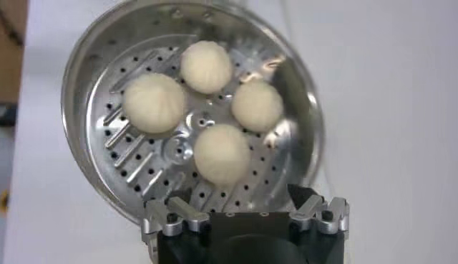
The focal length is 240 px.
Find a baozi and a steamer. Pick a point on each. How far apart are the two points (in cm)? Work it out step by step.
Baozi: pixel (222, 153), depth ≈ 26.7 cm
Steamer: pixel (144, 161), depth ≈ 28.4 cm
Gap across the image ≈ 9.6 cm
Depth gap = 28.4 - 26.7 = 1.7 cm
Straight-line distance = √(gap across the image² + depth gap²) = √(9.6² + 1.7²) = 9.7 cm
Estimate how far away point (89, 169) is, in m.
0.225
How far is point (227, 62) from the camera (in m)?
0.324
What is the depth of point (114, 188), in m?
0.261
